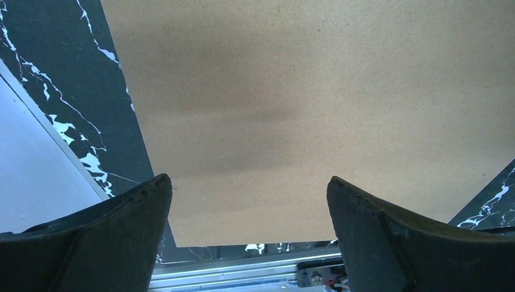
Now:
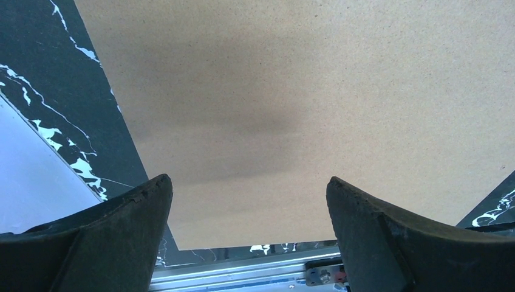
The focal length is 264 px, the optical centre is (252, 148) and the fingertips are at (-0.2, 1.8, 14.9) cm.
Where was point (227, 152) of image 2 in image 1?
[230, 151]
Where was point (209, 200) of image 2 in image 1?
[209, 197]
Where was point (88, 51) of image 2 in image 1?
[109, 53]
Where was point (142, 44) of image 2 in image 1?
[160, 48]
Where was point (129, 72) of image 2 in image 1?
[145, 73]
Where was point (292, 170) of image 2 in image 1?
[290, 171]
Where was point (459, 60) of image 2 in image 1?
[444, 74]
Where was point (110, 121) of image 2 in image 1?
[123, 119]
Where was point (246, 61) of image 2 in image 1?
[253, 68]
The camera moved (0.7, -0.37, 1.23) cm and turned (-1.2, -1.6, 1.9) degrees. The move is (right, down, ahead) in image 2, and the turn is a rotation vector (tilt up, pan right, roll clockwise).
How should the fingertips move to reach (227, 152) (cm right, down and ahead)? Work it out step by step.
Same point in image 1: (230, 151)
Lens distortion: small, but there's too little parallax to triangulate reliably
Depth ~ 18.8 cm
Right of the camera = (x - centre x) * depth / focal length = (227 - 252) * 18.8 / 264 = -1.8 cm
Down from the camera = (y - centre y) * depth / focal length = (152 - 148) * 18.8 / 264 = 0.3 cm
Offset = (right, down, depth) - fingertips = (-1.8, 0.3, 18.8) - (-0.2, 1.8, 14.9) = (-1.6, -1.5, 3.9) cm
Would closing now pinch that exact spot? no
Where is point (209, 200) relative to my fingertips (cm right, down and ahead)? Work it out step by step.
Same point in image 1: (209, 197)
Lens distortion: small
With the camera's turn undone = (209, 197) rotated by (1.2, 1.6, -1.9) degrees = (218, 192)
Shift in x = 218 - 209 = 9 px, too small to triangulate
Depth ~ 22.6 cm
Right of the camera = (x - centre x) * depth / focal length = (209 - 252) * 22.6 / 264 = -3.7 cm
Down from the camera = (y - centre y) * depth / focal length = (200 - 148) * 22.6 / 264 = 4.5 cm
Offset = (right, down, depth) - fingertips = (-3.7, 4.5, 22.6) - (-0.2, 1.8, 14.9) = (-3.5, 2.7, 7.7) cm
Would closing now pinch that exact spot? no
